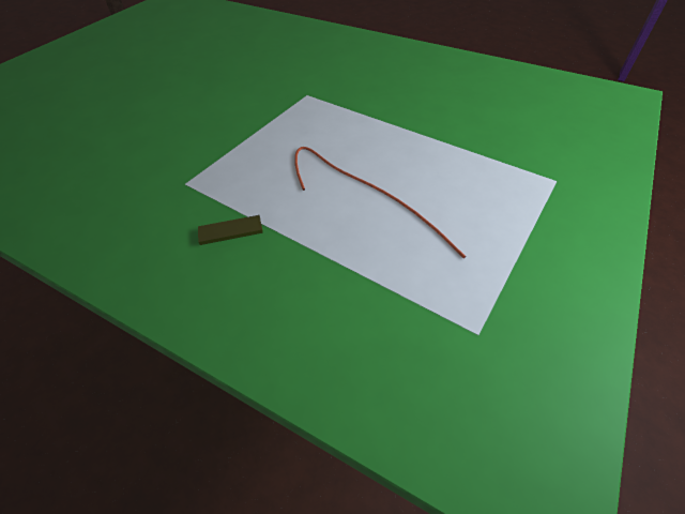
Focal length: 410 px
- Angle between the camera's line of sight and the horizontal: 50 degrees
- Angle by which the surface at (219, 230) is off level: 0 degrees
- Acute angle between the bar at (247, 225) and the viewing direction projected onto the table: 76 degrees
